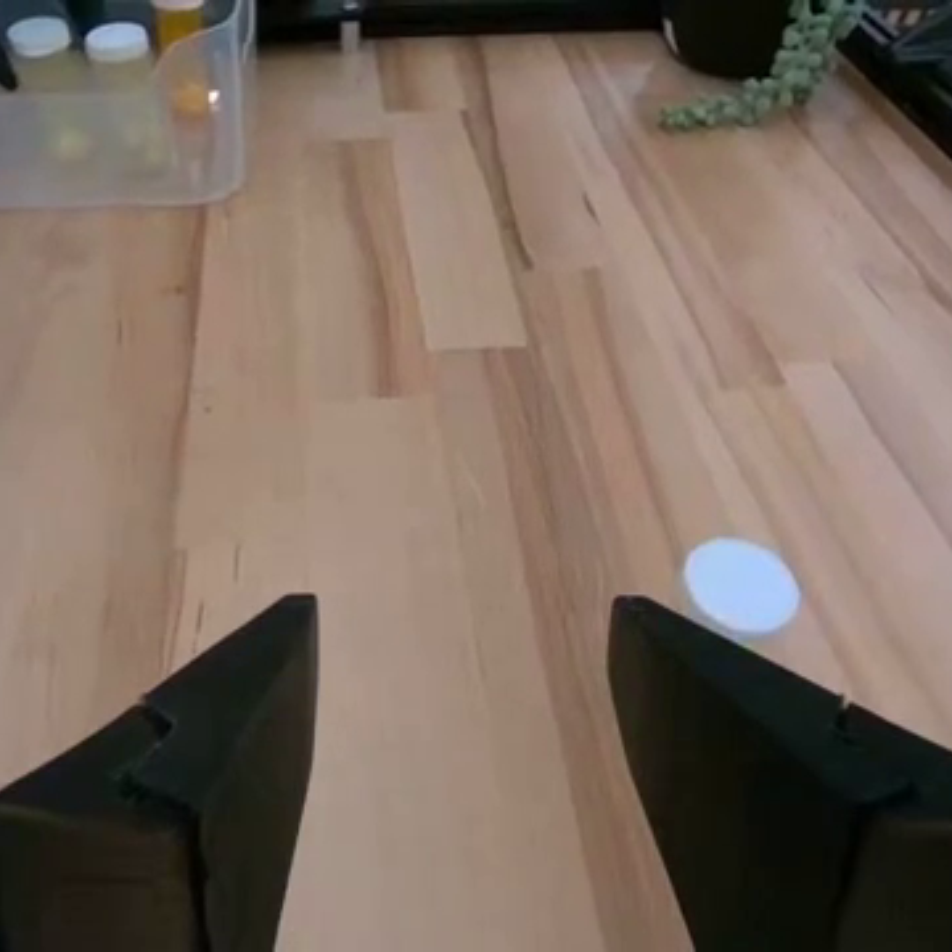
To touch the white cap at pixel 38,38, the robot must shift its gripper 17 centimeters left, 11 centimeters up and 34 centimeters forward.
